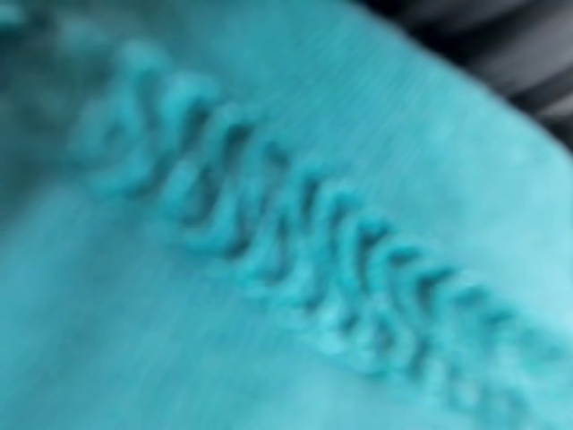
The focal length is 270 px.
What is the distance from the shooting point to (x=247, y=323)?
8.1cm

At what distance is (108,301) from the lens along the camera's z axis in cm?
7.3

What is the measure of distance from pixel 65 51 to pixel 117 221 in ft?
0.163

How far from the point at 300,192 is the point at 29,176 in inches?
2.95

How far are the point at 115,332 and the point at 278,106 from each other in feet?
0.269

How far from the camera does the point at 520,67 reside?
0.444 ft

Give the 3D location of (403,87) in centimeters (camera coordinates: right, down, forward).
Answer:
(3.9, -4.9, 9.7)

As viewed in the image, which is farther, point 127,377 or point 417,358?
point 417,358

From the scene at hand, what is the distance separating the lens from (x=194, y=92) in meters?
0.081

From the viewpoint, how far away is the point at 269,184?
0.086 meters

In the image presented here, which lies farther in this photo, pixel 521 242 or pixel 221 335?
pixel 521 242

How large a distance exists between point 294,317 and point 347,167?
0.053 m

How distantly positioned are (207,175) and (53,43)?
55mm

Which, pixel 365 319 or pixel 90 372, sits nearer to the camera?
pixel 90 372

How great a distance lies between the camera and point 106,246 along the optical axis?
7.5 centimetres

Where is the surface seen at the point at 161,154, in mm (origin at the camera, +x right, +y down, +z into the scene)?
(-38, -20, 79)

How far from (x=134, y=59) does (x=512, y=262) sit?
0.146m

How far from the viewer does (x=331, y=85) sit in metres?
0.092

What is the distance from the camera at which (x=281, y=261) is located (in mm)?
85

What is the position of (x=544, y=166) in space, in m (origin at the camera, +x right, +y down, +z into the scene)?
(0.099, -0.022, 0.106)

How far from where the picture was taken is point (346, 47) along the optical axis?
93mm
